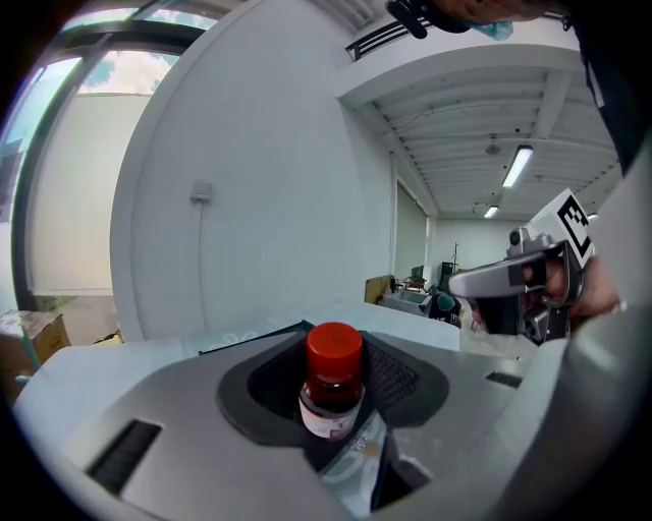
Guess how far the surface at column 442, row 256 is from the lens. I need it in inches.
166.9 inches
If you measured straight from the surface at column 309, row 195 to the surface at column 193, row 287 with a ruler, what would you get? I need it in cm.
81.2 centimeters
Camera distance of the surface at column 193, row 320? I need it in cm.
52.4 centimeters
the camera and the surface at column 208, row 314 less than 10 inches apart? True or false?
False
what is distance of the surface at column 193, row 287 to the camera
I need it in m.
0.529 meters
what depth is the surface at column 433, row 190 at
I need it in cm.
339.1 centimeters
